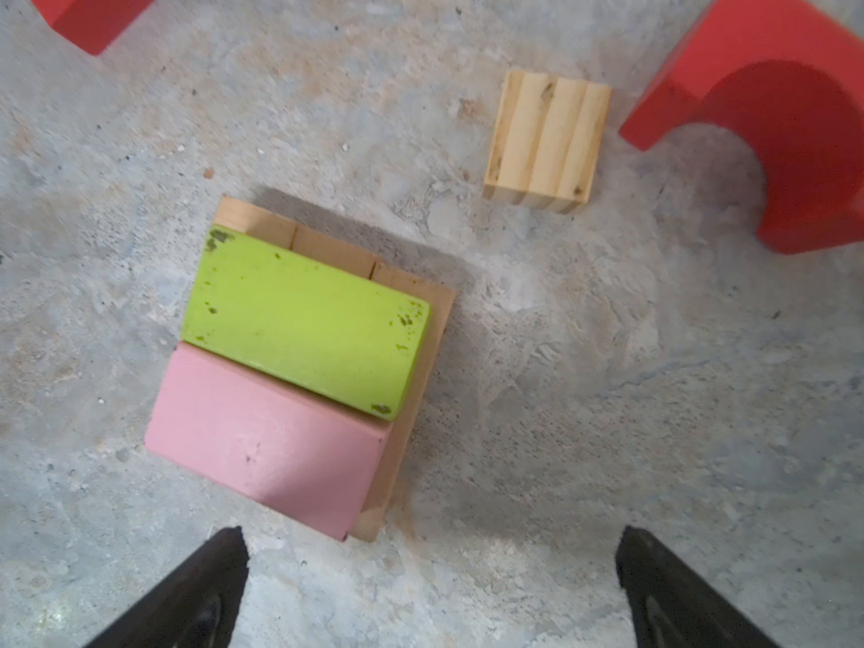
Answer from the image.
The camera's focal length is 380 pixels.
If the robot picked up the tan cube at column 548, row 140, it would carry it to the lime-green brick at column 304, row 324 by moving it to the left in the frame.
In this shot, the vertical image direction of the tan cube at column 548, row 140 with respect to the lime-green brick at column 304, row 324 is up.
